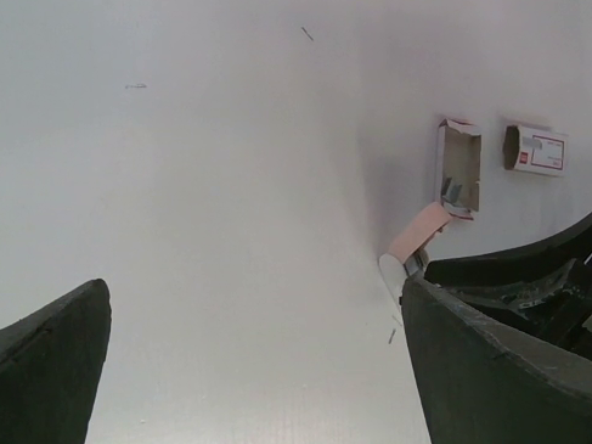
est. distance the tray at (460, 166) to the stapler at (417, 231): 12.1 cm
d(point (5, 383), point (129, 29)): 28.6 cm
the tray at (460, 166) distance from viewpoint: 44.3 cm
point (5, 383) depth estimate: 8.5 cm
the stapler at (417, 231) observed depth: 35.0 cm
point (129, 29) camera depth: 32.3 cm
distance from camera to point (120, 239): 31.0 cm
